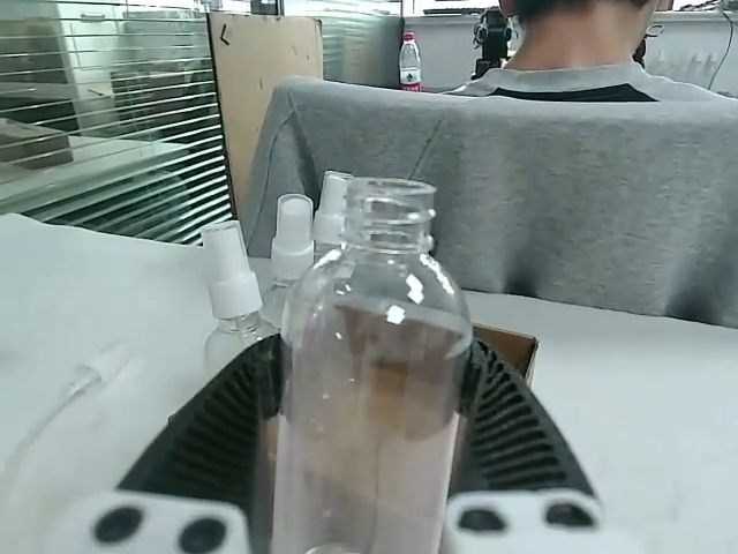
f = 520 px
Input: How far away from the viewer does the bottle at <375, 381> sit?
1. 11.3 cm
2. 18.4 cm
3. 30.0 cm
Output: 1. 11.3 cm
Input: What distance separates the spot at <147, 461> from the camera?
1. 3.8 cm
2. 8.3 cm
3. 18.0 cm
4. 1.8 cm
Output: 2. 8.3 cm
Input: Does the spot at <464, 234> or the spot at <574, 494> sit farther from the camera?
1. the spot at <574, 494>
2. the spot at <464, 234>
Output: 2. the spot at <464, 234>
